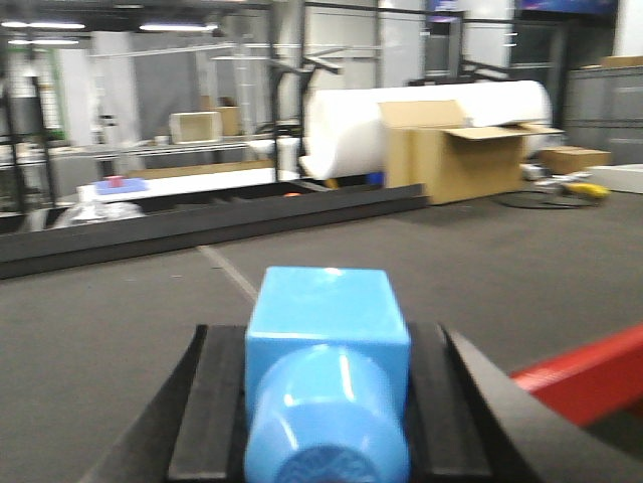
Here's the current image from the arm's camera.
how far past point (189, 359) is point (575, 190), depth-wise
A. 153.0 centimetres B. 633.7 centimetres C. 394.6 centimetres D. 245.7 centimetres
A
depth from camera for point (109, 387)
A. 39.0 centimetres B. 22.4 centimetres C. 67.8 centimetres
C
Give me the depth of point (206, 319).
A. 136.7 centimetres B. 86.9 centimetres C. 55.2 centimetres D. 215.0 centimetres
B
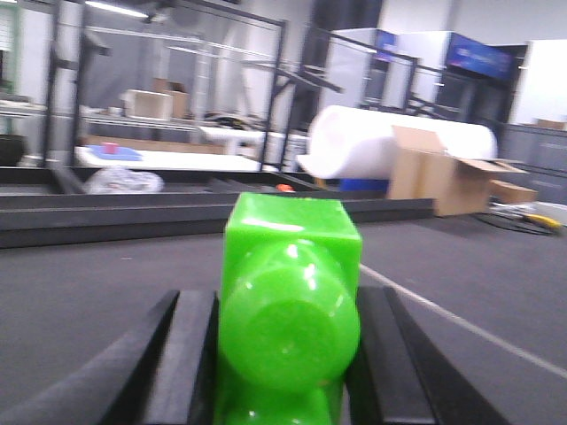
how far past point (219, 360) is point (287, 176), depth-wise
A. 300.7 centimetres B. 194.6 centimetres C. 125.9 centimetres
B
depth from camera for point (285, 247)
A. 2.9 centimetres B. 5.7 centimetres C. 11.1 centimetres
C
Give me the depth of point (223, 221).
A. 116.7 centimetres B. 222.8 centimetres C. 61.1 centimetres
A
